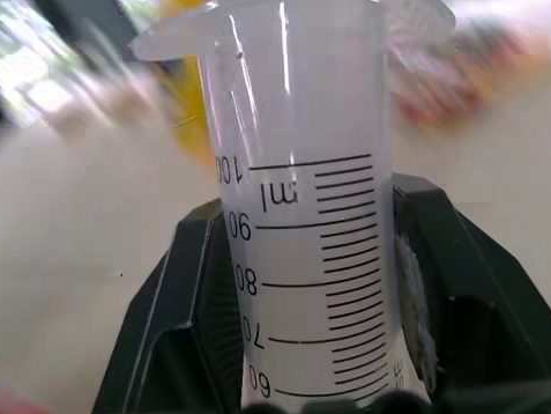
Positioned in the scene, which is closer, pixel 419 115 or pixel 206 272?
pixel 206 272

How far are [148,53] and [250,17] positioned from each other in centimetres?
2.1

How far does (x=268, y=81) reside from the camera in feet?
0.245

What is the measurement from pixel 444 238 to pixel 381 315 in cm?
2.2

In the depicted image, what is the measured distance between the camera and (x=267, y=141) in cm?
7.6

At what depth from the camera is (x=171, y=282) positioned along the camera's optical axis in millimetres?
70

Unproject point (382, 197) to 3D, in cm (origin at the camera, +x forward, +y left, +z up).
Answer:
(8.1, -1.9, 0.2)

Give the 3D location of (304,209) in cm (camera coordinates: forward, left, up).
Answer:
(7.6, -0.5, 0.0)

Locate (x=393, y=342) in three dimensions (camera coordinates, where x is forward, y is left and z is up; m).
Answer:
(0.088, -0.022, -0.026)

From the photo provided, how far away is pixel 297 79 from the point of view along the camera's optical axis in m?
0.074

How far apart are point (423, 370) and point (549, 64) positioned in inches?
13.11

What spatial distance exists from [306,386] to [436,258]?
0.116ft

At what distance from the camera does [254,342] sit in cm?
8.6

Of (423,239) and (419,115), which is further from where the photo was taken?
(419,115)

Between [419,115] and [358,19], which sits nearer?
[358,19]

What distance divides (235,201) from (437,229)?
0.034 metres

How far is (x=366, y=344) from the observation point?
84 mm

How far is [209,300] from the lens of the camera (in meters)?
0.070

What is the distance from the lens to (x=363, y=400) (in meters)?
0.085

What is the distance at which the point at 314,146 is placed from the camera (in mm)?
75
